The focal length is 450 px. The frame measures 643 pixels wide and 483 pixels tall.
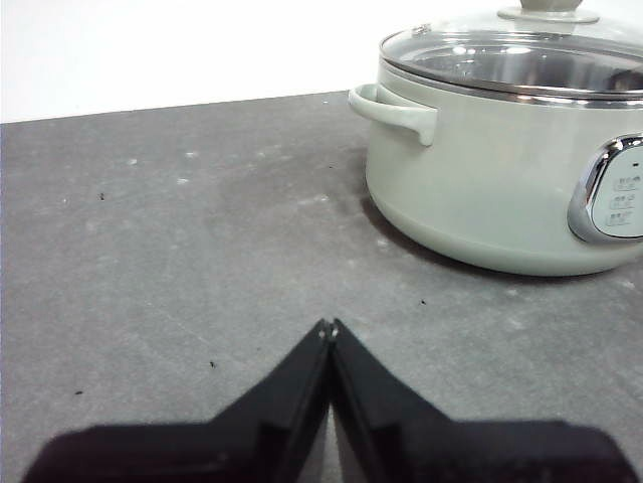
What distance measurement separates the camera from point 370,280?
0.34 metres

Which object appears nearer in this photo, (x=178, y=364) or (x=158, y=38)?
(x=178, y=364)

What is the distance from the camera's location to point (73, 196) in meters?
0.45

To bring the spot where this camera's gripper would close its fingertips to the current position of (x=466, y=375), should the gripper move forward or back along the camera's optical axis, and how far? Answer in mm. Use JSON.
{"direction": "forward", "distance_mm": 136}

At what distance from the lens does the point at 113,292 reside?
0.33 meters

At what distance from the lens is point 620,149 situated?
0.862ft

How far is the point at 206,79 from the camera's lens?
70.4cm

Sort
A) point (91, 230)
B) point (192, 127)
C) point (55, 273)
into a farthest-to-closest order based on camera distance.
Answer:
point (192, 127)
point (91, 230)
point (55, 273)

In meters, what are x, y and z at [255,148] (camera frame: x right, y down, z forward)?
(-0.090, -0.116, 0.563)

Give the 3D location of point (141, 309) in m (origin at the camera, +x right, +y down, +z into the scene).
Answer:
(-0.129, 0.046, 0.316)

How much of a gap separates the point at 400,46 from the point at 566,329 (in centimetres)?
24.6

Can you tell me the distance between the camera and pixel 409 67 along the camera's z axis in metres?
0.31

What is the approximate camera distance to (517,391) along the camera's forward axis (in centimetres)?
25.8

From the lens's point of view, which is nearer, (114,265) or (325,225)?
(114,265)

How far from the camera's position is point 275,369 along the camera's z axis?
0.10 meters

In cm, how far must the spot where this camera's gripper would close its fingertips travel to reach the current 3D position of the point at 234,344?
17.1

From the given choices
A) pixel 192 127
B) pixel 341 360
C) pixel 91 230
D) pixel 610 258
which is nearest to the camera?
pixel 341 360

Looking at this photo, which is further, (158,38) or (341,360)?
(158,38)

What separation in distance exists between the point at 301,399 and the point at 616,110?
10.19 inches

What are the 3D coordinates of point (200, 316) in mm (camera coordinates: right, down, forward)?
(-87, 50, 310)

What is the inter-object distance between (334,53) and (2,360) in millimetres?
644

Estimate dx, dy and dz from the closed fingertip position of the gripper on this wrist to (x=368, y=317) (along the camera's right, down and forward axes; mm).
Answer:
(27, 24, 177)

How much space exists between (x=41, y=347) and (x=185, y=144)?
1.121ft

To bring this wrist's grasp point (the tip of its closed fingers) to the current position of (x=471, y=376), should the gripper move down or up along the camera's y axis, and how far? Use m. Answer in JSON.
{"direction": "down", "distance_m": 0.052}

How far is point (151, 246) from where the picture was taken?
38.1 cm

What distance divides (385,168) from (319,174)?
0.497 ft

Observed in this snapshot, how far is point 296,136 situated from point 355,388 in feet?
1.76
